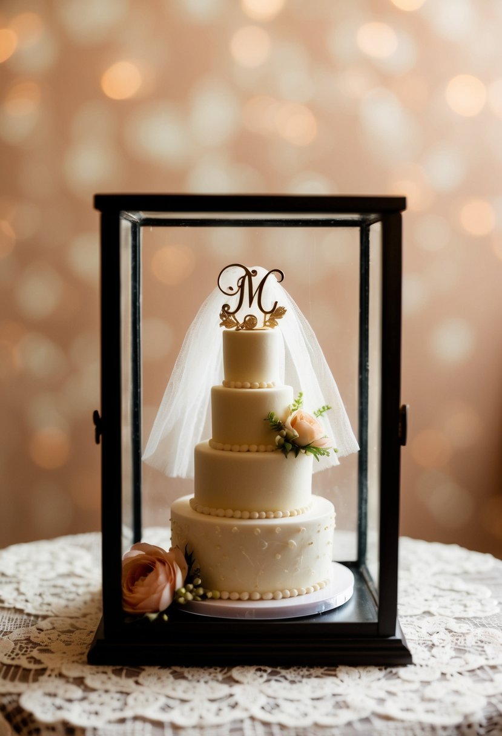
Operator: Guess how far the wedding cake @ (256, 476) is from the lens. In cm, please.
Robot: 90.6 centimeters
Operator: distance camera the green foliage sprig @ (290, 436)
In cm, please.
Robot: 90.6 centimeters
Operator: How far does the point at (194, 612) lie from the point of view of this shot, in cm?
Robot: 90.3 centimeters
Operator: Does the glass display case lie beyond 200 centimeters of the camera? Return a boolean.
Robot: False
